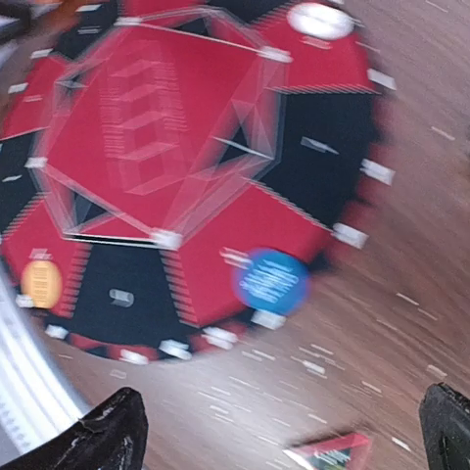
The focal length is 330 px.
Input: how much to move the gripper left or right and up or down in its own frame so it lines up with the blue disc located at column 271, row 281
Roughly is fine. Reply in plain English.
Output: Move 1 centimeter to the left and 5 centimeters down.
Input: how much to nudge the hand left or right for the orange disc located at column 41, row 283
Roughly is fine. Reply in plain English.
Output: About 24 centimeters to the left, I think.
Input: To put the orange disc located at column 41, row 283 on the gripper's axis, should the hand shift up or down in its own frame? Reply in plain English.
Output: You'd move down.
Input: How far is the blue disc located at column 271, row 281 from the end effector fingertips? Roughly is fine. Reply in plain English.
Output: The gap is 16 centimeters.
